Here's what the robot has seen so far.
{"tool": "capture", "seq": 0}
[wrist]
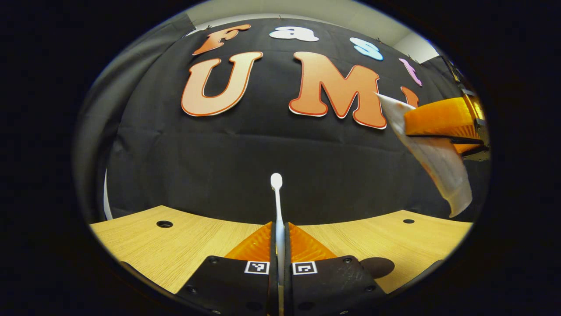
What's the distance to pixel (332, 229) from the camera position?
0.402 meters

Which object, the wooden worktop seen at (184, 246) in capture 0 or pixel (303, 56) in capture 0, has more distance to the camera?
Pixel (303, 56) in capture 0

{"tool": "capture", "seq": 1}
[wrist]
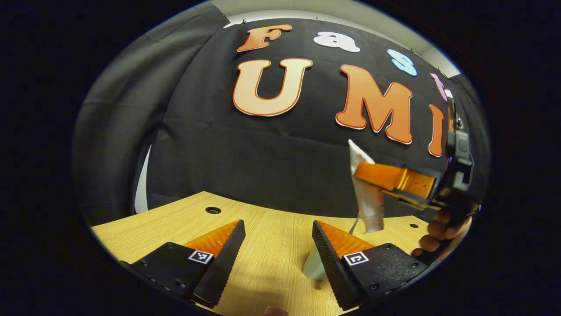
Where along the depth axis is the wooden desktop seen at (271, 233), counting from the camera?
0.372 meters

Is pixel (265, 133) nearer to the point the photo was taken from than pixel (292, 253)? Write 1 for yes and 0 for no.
0

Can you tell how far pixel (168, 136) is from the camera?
0.470 meters

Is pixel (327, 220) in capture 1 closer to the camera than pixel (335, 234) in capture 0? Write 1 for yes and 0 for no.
0

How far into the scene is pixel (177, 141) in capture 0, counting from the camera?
0.400 meters

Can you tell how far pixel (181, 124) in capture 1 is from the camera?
0.482 meters

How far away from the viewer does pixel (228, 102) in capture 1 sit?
0.517 meters

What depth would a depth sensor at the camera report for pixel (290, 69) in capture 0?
0.415 meters

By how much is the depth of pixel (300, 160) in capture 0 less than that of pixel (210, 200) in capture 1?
0.072 meters

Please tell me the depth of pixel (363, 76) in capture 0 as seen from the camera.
0.410 meters

